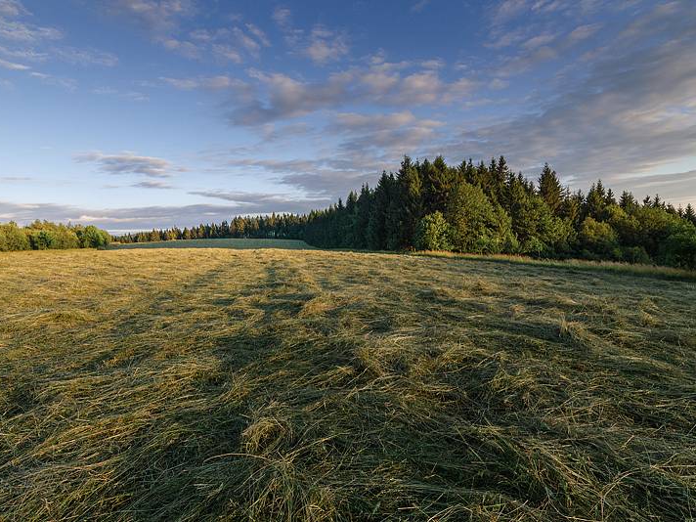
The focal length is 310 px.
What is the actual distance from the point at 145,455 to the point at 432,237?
109 ft

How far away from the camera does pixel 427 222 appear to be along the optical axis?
33770 mm

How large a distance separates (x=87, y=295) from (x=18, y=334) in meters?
3.80

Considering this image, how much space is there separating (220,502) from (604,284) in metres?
12.3

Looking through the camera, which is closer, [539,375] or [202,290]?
[539,375]

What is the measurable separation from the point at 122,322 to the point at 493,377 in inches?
247

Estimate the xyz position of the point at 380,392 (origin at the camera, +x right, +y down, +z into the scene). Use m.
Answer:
(0.30, 1.24, 2.94)

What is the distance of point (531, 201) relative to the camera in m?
41.0

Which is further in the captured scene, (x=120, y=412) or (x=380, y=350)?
(x=380, y=350)

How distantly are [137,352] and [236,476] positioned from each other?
10.6 ft

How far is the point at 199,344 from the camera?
4.41 metres

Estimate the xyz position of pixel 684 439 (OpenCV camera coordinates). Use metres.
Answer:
(2.47, 1.31, 2.37)

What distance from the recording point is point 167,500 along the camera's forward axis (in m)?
1.77

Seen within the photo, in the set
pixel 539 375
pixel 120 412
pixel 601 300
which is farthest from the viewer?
pixel 601 300

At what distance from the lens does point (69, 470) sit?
1966mm

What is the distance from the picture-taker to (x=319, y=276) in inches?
463

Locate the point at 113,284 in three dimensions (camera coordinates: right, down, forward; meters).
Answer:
(-7.85, 0.80, 10.10)

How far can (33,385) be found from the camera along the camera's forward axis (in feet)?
10.4

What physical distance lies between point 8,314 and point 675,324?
12.4 meters

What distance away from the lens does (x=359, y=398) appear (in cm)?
286

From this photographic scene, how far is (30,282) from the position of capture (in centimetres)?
1070

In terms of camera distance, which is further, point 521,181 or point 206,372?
point 521,181

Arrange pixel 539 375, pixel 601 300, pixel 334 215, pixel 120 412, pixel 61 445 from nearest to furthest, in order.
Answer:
pixel 61 445, pixel 120 412, pixel 539 375, pixel 601 300, pixel 334 215
